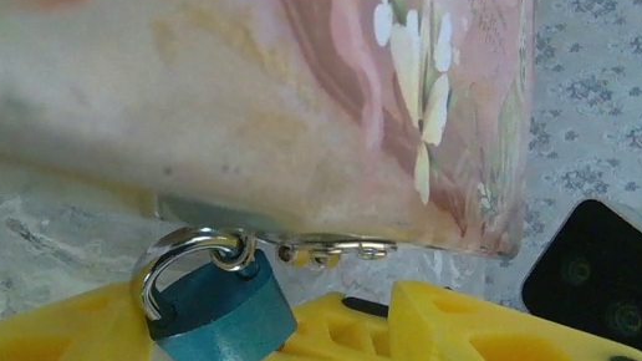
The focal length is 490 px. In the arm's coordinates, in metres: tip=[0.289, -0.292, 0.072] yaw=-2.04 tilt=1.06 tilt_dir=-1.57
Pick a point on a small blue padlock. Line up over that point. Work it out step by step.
Small blue padlock: pixel (222, 314)
Spot straight below the gripper: (244, 299)
Error right in the image ≈ -0.006 m
Error up in the image ≈ -0.001 m
Image right, in the arm's axes = (cos(yaw), sin(yaw)) = (cos(-2.04), sin(-2.04)) = (-0.452, -0.892)
Image up, in the arm's axes = (-sin(yaw), cos(yaw)) = (0.892, -0.452)
Move = error right * image right + error up * image up = -0.006 * (-0.452, -0.892) + (-0.001) * (0.892, -0.452) = (0.002, 0.006) m
New position = tip + move = (0.289, -0.292) + (0.002, 0.006) = (0.291, -0.286) m
Distance to move = sqrt(0.002^2 + 0.006^2) = 0.006 m
Lined up to begin with (within 0.02 m)? 0.006 < 0.02, so yes
